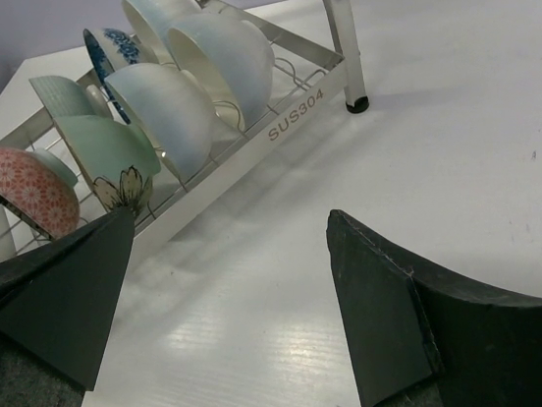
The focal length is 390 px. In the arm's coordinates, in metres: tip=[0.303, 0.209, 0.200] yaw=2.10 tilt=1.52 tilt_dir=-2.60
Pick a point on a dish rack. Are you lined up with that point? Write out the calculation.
Dish rack: at (296, 104)
Spot straight below the gripper: (333, 339)
Gap right in the picture ≈ 0.005 m (measured parallel to the ground, though from here the point appears left of the landing spot)
Gap up in the picture ≈ 0.187 m
Picture right, in the arm's axes = (cos(yaw), sin(yaw)) = (cos(2.10), sin(2.10)) = (-0.505, 0.863)
Picture up, in the arm's axes = (-sin(yaw), cos(yaw)) = (-0.863, -0.505)
Move = gap right · picture right + gap up · picture up = 0.005 · (-0.505, 0.863) + 0.187 · (-0.863, -0.505) = (-0.164, -0.090) m
Target = tip + move = (0.303, 0.209) + (-0.164, -0.090) = (0.139, 0.119) m
Length of the move = √((-0.164)² + (-0.090)²) = 0.187 m
Lined up (within 0.02 m)? 0.187 ≥ 0.02, so no
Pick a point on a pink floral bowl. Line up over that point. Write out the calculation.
Pink floral bowl: at (38, 197)
Spot straight below the gripper: (333, 339)
Gap right in the picture ≈ -0.204 m
Gap up in the picture ≈ 0.099 m
Picture right, in the arm's axes = (cos(yaw), sin(yaw)) = (cos(2.10), sin(2.10)) = (-0.505, 0.863)
Picture up, in the arm's axes = (-sin(yaw), cos(yaw)) = (-0.863, -0.505)
Move = gap right · picture right + gap up · picture up = -0.204 · (-0.505, 0.863) + 0.099 · (-0.863, -0.505) = (0.018, -0.226) m
Target = tip + move = (0.303, 0.209) + (0.018, -0.226) = (0.321, -0.017) m
Length of the move = √(0.018² + (-0.226)²) = 0.227 m
Lined up before moving (within 0.02 m)? 0.227 ≥ 0.02, so no
